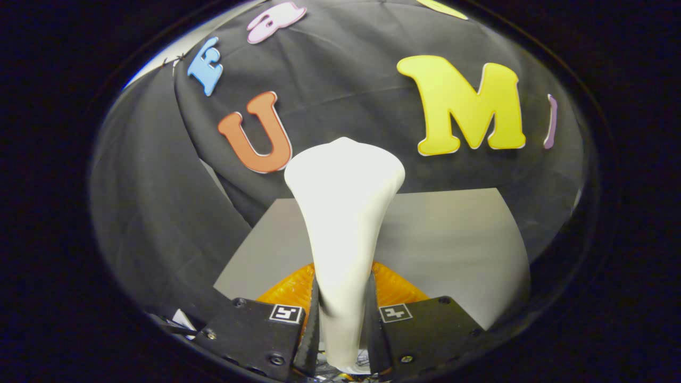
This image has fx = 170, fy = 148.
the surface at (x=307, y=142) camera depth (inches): 18.3
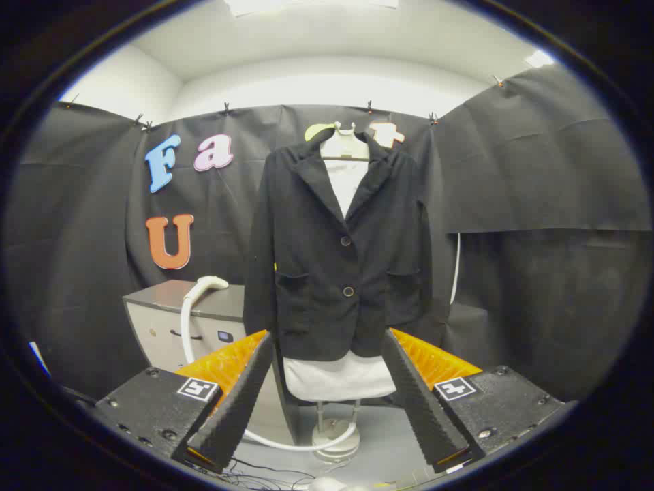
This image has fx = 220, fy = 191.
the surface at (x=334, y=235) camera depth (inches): 18.4
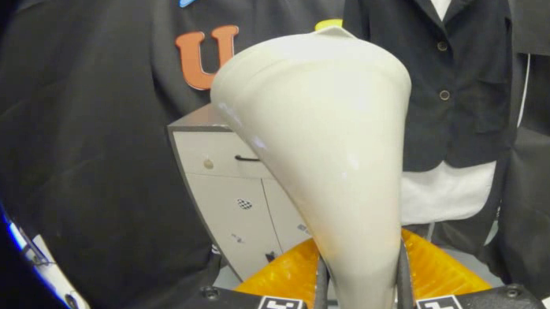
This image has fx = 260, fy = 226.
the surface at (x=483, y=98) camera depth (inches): 16.0
